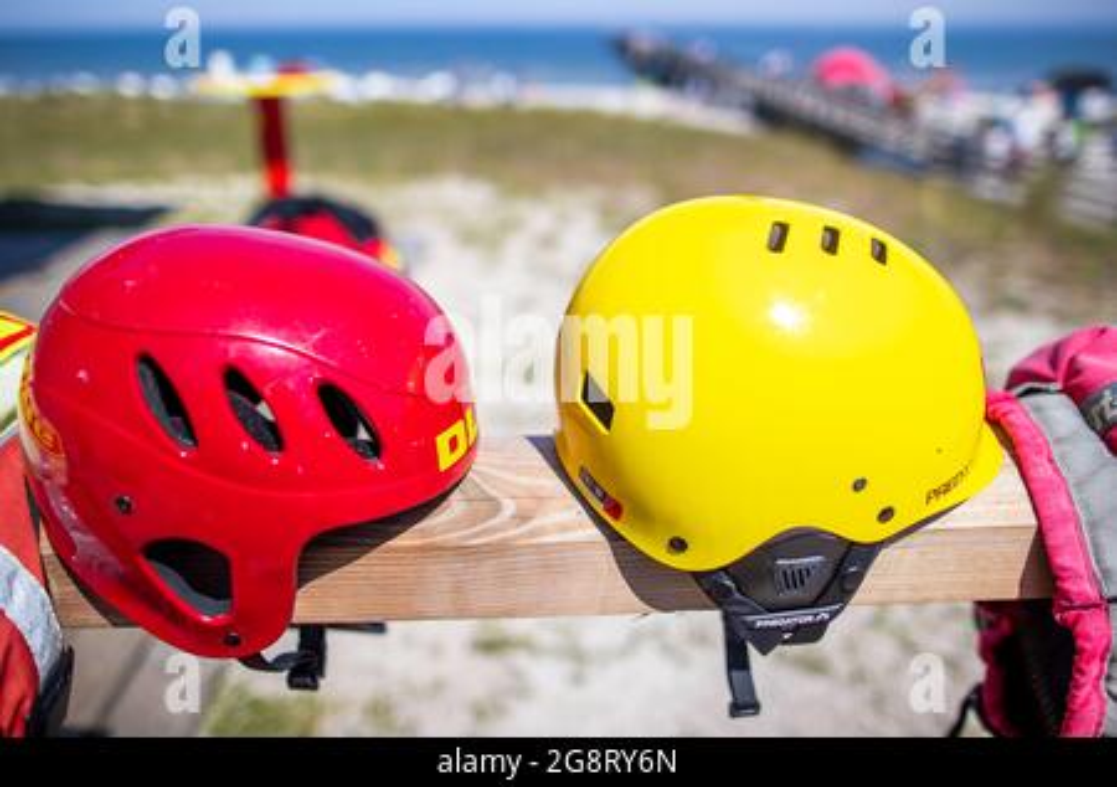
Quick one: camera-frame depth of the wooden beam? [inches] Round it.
32

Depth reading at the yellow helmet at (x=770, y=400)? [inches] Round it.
30

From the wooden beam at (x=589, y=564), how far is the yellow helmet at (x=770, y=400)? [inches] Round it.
6

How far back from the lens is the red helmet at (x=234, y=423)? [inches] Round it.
30

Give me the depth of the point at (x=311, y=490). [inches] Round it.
30

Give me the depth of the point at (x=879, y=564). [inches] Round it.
33

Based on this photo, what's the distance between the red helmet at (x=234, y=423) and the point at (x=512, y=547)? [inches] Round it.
7

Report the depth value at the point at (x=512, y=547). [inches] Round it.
32

